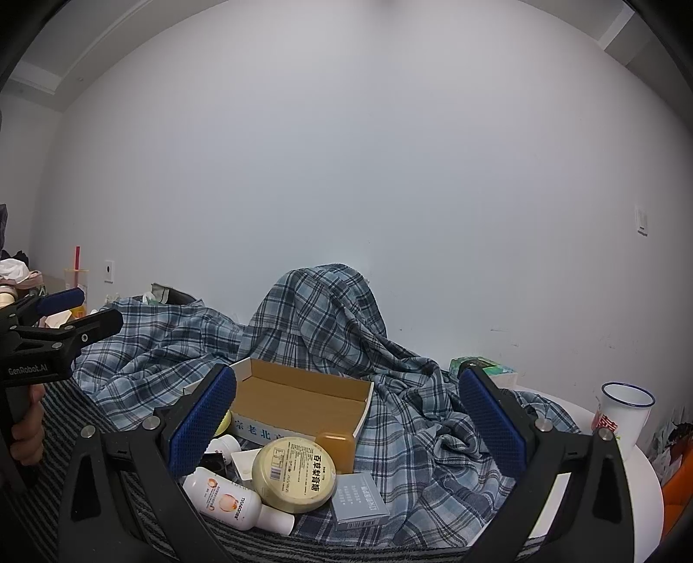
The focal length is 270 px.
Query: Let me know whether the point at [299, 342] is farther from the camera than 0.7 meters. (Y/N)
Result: N
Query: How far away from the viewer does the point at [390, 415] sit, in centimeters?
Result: about 36.7 centimeters
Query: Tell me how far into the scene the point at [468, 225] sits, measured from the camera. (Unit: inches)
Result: about 23.7 inches
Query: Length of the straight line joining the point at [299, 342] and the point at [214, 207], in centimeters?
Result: about 49.0 centimeters
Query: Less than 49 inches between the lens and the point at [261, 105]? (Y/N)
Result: Y
